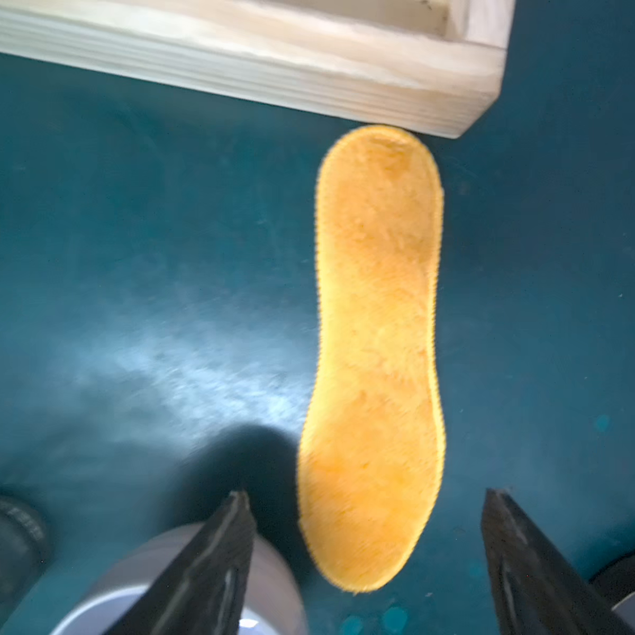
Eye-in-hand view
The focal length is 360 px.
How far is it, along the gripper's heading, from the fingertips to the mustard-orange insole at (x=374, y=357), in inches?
3.7
